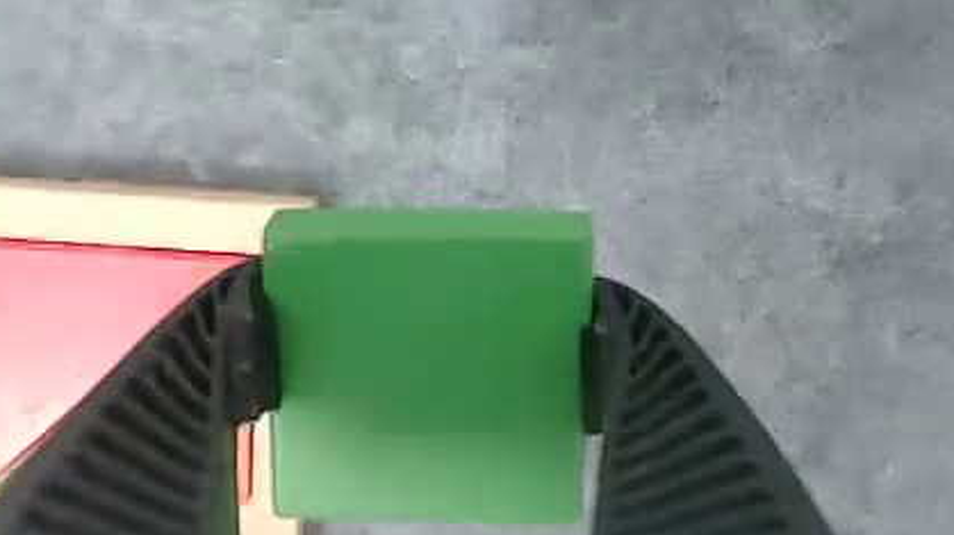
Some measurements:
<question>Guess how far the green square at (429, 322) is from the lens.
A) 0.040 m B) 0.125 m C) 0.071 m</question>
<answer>B) 0.125 m</answer>
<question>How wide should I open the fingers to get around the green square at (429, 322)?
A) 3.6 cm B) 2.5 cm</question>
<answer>A) 3.6 cm</answer>
